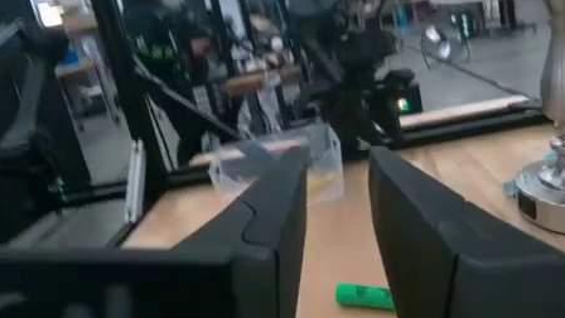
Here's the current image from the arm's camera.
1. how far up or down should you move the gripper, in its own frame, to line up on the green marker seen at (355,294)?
0.250m down
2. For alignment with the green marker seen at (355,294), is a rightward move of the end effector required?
yes
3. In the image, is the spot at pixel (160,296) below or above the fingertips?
below
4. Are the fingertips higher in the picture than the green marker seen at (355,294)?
yes
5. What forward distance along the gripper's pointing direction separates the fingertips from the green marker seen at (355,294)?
approximately 0.209m
